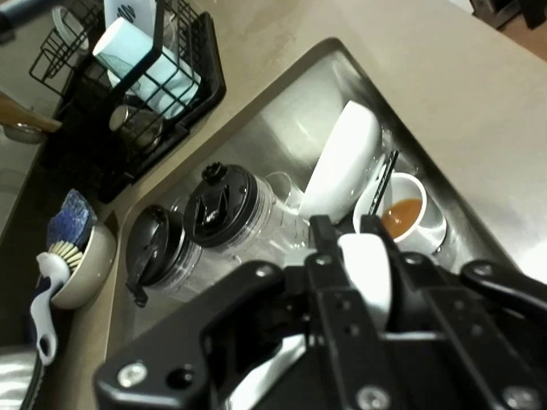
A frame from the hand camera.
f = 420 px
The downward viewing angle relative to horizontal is 37 degrees.
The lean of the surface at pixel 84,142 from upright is 24 degrees.
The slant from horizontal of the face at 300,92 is 90 degrees.
